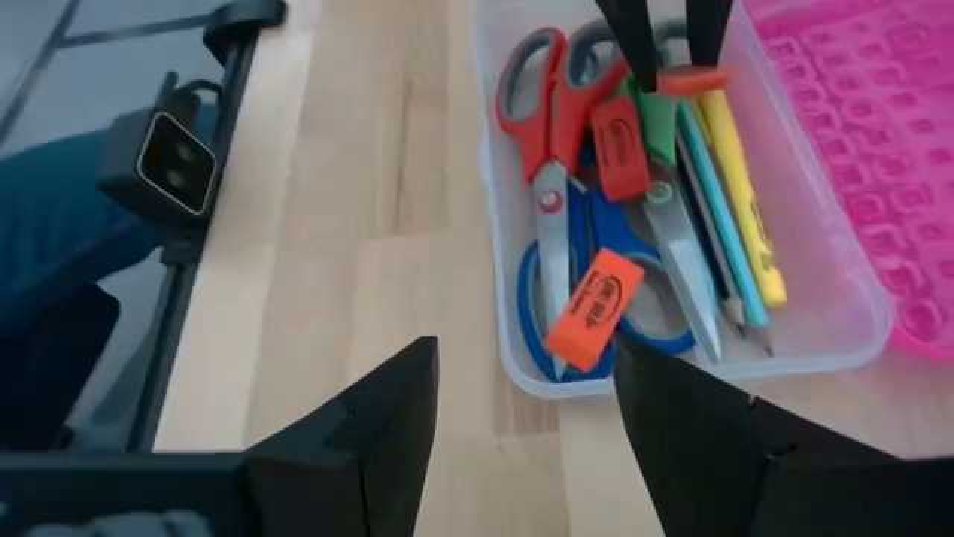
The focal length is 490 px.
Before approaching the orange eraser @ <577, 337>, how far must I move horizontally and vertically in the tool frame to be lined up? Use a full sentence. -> The sideways and vertical offset from the gripper's axis to the orange eraser @ <577, 337> is 2.7 cm to the right and 3.2 cm down.
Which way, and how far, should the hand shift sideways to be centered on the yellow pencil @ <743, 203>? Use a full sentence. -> The left/right gap between the gripper fingers and the yellow pencil @ <743, 203> measures 10.5 cm to the right.
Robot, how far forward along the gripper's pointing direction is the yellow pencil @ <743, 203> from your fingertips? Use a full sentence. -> For the fingertips to be even with the yellow pencil @ <743, 203>, the arm must advance 11.3 cm.
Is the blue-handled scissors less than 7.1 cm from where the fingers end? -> No
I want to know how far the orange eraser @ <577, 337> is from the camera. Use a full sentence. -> The depth of the orange eraser @ <577, 337> is 18.3 cm.
